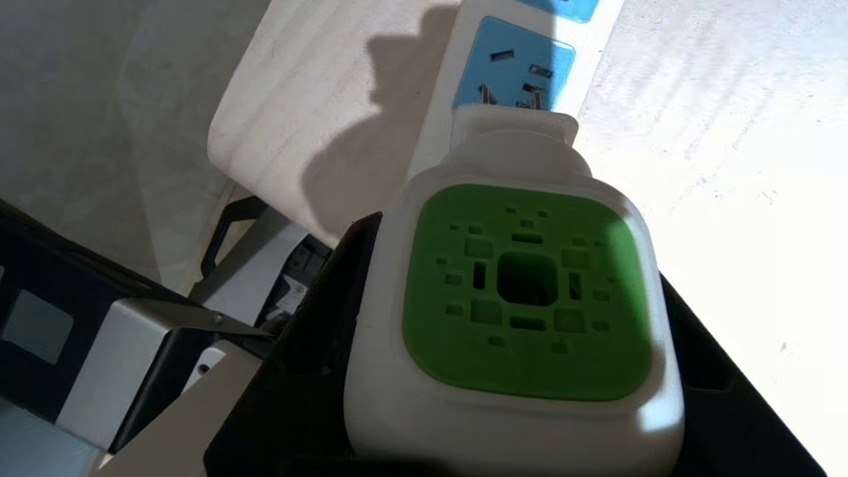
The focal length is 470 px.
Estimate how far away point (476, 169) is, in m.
0.09
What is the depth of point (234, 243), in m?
0.86
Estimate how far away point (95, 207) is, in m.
1.14
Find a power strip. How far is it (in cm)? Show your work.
Position in the image: (530, 32)
Edges: (444, 58), (582, 103)
Apparent span = sqrt((582 - 444)**2 + (103 - 58)**2) = 145 px
Real span ~ 5.1 cm
Distance = focal length * real span / apparent span = 470 * 5.1 / 145 = 16.5 cm
